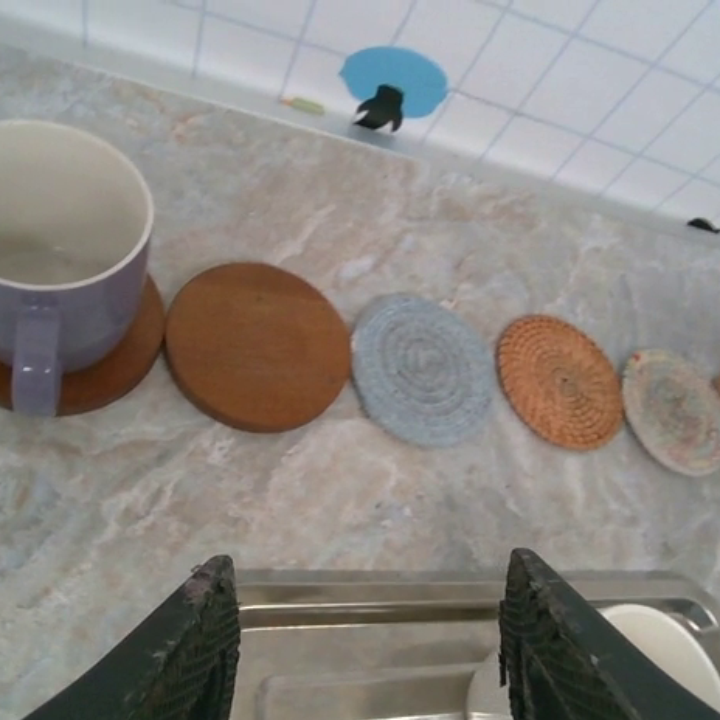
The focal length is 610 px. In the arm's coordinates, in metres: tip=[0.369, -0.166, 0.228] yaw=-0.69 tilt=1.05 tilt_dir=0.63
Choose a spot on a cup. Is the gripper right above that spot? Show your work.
Cup: at (31, 233)
Going straight down, the gripper lands at: (176, 673)
Gap right in the picture ≈ -0.104 m
Gap up in the picture ≈ 0.195 m
Picture right, in the arm's axes = (cos(yaw), sin(yaw)) = (cos(-0.69), sin(-0.69)) = (0.771, -0.637)
Picture up, in the arm's axes = (-sin(yaw), cos(yaw)) = (0.637, 0.771)
Move = gap right × picture right + gap up × picture up = -0.104 × (0.771, -0.637) + 0.195 × (0.637, 0.771) = (0.044, 0.217) m
Goal = tip + move = (0.369, -0.166) + (0.044, 0.217) = (0.413, 0.051) m
Length of the move = √(0.044² + 0.217²) = 0.221 m
Lined up (within 0.02 m)? 0.221 ≥ 0.02, so no
